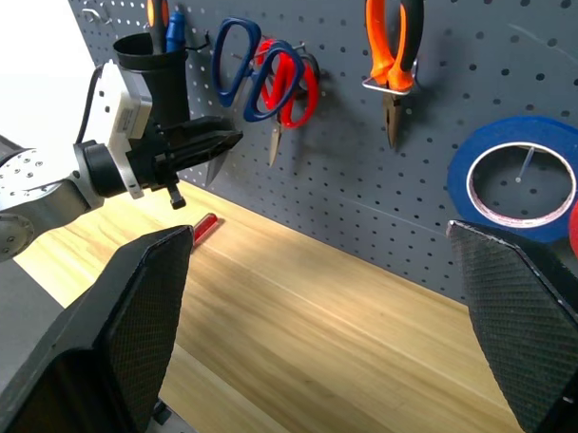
1. How far is the spot at 350,96 from me, looking through this camera, in centimetres? A rough figure will do.
39
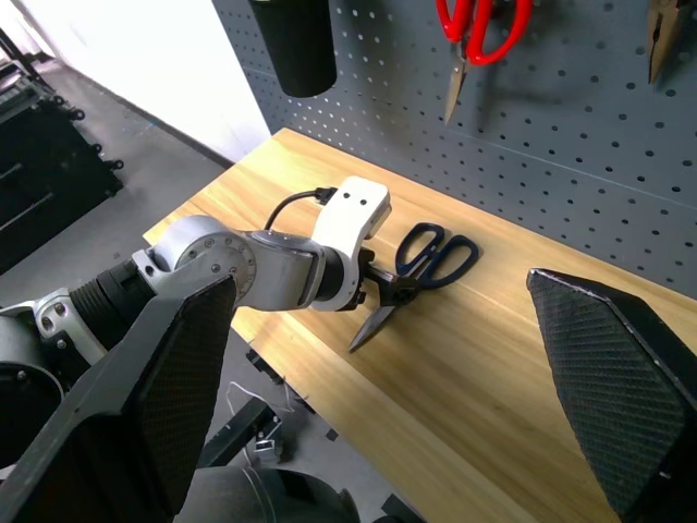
2. How far is the spot at 215,256 from me, looking through this camera, in centimetres? A rough figure will do.
27
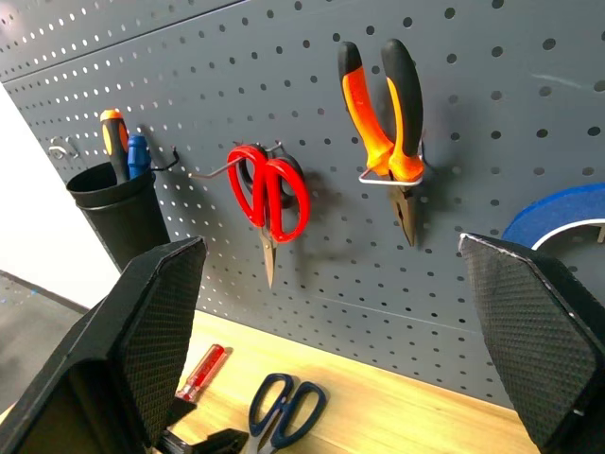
3. How far is the spot at 340,219 from me, looking through this camera, in centimetres? A rough figure will do.
36
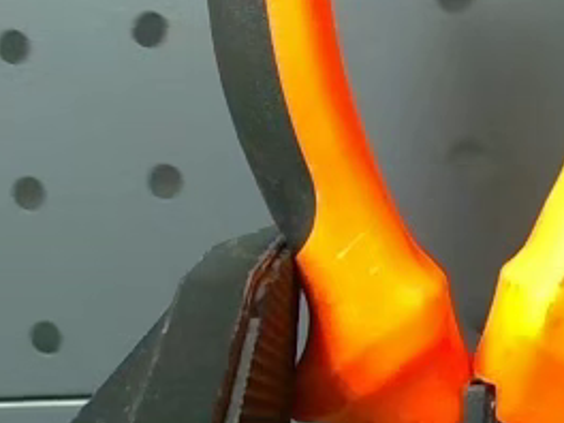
4. How far is the spot at 317,244 from me, looking through this camera, in centimetres? A rough figure will do.
8
